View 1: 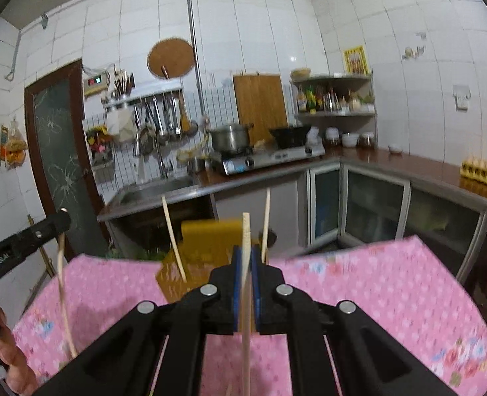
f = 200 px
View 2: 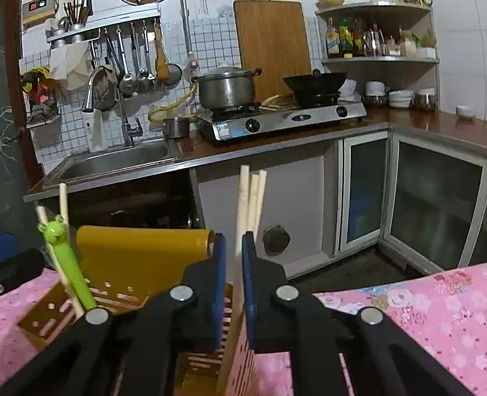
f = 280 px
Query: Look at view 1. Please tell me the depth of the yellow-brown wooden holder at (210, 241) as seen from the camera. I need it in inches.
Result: 11.9 in.
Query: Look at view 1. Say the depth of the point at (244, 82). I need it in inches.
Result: 57.3 in.
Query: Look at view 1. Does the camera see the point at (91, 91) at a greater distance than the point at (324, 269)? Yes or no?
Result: Yes.
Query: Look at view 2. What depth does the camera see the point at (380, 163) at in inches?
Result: 46.7 in.
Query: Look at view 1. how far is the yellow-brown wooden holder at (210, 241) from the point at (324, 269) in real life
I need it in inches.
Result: 9.6 in.
